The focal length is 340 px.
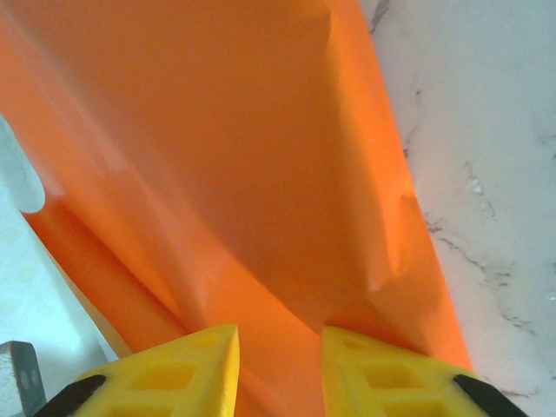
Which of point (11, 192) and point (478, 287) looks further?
point (11, 192)

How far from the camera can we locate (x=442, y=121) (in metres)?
0.07

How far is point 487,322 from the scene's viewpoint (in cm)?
8.4

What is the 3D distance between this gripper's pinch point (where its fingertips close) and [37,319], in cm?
60.7

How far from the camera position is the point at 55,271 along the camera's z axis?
1.853 ft

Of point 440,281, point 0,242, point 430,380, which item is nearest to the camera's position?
point 430,380

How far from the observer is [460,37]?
6.7cm

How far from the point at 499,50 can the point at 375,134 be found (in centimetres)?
2.8

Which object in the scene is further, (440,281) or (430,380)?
(440,281)

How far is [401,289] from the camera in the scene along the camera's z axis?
80mm

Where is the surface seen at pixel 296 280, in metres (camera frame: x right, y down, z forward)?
(0.006, 0.021, 0.106)

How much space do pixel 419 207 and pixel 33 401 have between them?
0.23m

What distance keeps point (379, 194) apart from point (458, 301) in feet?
0.12

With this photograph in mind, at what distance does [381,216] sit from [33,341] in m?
0.65

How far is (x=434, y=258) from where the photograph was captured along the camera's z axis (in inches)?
3.29

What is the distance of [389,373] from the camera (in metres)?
0.07

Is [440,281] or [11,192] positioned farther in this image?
[11,192]

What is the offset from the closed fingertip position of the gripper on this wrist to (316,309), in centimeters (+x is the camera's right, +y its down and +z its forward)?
(1.1, -0.7, 0.9)

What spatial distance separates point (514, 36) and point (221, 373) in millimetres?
86

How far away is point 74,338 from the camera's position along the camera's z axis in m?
0.57

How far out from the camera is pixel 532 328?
7.7cm

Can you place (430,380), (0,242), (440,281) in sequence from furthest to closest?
(0,242)
(440,281)
(430,380)

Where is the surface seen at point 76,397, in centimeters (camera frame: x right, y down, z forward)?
(-3.4, 3.2, 5.8)

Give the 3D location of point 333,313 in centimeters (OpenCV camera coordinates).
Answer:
(1.6, 2.9, 9.6)

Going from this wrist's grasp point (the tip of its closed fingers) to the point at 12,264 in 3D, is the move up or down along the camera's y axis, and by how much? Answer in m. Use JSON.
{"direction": "down", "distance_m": 0.047}

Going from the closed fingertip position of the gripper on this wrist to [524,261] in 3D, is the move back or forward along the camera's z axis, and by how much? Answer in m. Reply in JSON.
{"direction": "back", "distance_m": 0.020}

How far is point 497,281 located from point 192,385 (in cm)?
7.0
